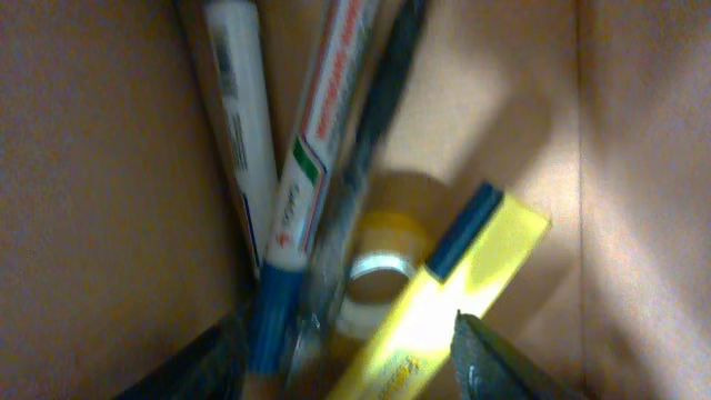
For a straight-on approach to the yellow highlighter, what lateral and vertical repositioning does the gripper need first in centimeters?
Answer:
Move 4.2 centimetres to the right and 1.7 centimetres up to align with the yellow highlighter.
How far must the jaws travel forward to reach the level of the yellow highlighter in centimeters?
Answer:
2.1 centimetres along the approach axis.
